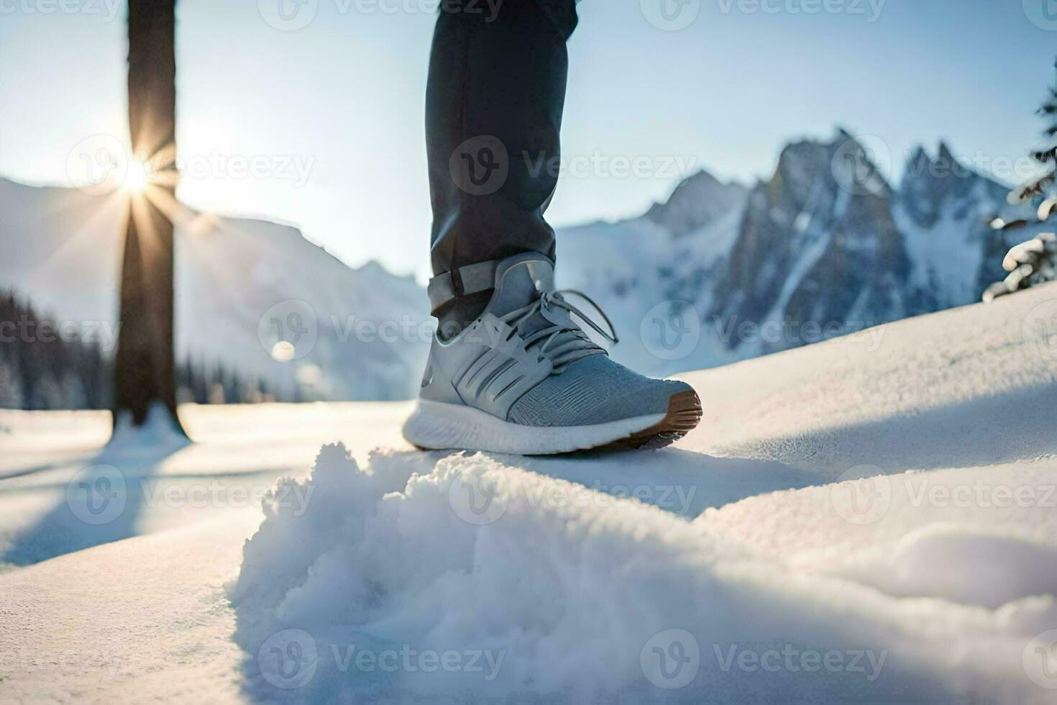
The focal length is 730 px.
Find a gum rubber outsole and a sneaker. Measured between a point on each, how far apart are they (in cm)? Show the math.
Gum rubber outsole: at (666, 427), depth ≈ 64.5 cm
Sneaker: at (537, 375), depth ≈ 69.8 cm
Offset in the image plane ≈ 12.1 cm
Depth offset = 69.8 − 64.5 = 5.3 cm
Distance = √(offset in the image plane² + depth offset²) = √(12.1² + 5.3²) = 13.2 cm
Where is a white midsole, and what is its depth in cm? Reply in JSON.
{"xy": [508, 434], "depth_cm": 69.5}
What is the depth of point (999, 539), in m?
0.342
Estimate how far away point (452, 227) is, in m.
0.741
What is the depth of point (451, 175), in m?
0.732
